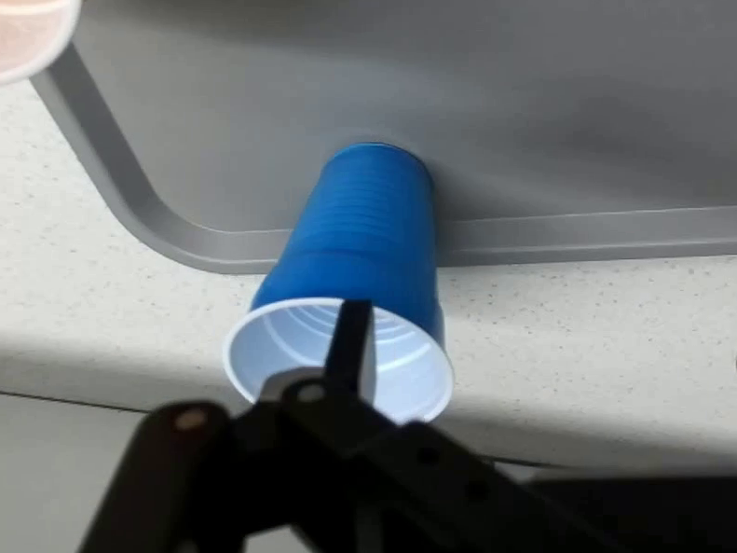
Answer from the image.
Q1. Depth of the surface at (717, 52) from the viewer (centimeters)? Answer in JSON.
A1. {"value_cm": 27.4}

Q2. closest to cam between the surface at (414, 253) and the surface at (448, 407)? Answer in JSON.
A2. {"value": "surface at (414, 253)"}

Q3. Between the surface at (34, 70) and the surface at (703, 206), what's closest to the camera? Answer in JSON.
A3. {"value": "surface at (34, 70)"}

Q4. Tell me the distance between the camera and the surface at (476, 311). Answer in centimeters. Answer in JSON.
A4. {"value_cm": 42.2}

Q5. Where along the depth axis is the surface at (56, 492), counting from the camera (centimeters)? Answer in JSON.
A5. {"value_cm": 52.3}

